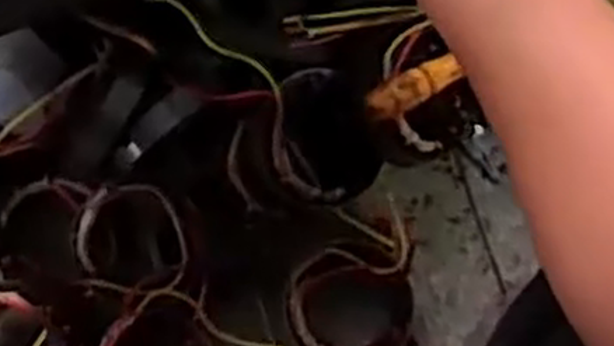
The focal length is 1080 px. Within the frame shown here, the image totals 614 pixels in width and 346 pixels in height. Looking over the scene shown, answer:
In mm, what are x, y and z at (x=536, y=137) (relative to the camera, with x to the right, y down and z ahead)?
(99, -15, 468)

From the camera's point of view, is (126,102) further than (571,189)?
Yes

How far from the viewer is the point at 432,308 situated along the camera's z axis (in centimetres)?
99.9

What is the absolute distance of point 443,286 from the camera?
3.265 feet

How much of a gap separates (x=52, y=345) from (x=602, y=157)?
0.633m

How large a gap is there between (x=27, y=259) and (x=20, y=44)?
19.6 cm

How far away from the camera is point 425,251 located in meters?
1.004

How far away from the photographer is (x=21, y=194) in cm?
96.9

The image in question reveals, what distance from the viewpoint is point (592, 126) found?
1.480ft

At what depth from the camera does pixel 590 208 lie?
453 mm

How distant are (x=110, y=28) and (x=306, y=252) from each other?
0.266 meters

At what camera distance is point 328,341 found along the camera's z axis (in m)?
0.961

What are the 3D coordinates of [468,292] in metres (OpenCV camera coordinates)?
(0.148, 0.109, 0.984)

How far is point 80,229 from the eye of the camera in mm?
931

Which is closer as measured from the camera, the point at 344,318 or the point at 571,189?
the point at 571,189

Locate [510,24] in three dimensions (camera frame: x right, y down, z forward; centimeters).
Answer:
(8.8, -6.4, 46.6)

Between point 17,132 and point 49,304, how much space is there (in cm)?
16.2

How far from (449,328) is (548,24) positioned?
573mm

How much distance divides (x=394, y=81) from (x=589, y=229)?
1.310 feet

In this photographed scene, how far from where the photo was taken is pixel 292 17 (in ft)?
3.011
